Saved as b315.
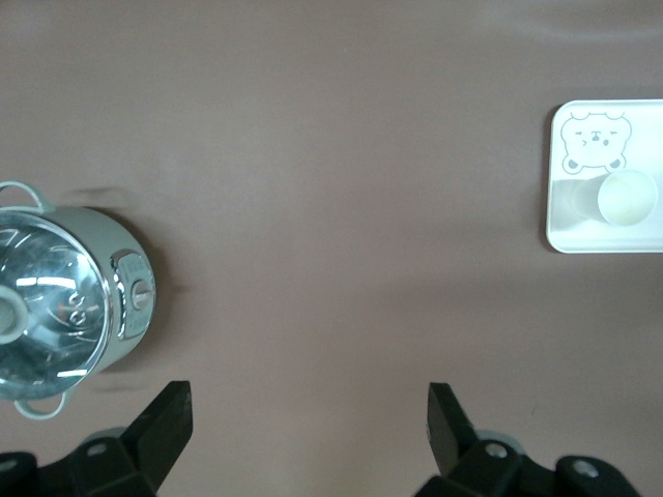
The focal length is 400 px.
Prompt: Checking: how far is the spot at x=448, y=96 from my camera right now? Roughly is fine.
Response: Maybe 59 cm.

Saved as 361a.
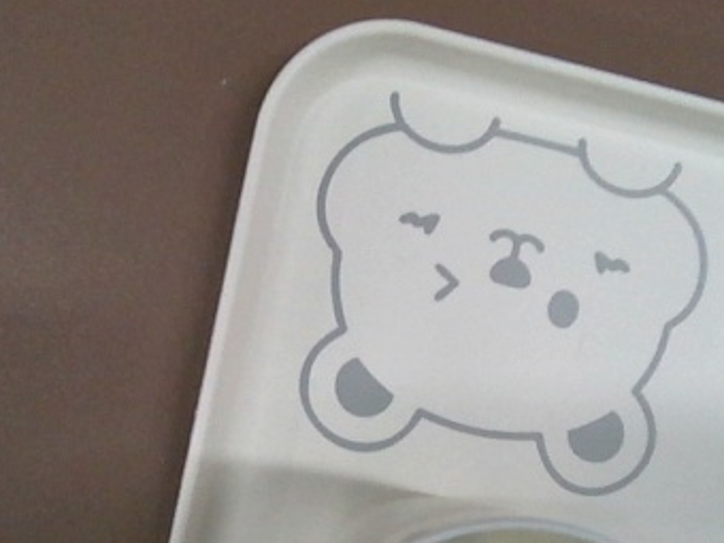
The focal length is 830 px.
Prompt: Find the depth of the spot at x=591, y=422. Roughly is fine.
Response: It's 21 cm away.

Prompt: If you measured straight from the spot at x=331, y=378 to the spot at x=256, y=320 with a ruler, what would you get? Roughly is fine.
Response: Roughly 2 cm.

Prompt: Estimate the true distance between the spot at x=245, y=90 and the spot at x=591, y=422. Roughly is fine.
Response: I get 12 cm.

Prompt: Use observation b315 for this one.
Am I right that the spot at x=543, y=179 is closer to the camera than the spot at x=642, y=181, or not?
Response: Nope

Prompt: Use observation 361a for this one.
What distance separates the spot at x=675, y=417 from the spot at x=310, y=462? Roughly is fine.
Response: Approximately 10 cm.

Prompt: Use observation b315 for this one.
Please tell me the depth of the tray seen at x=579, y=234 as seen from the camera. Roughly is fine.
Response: Somewhere near 60 cm.

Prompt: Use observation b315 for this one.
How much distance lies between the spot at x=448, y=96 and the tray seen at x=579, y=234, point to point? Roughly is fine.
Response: I get 29 cm.

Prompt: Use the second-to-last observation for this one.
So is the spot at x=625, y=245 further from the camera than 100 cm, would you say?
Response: Nope

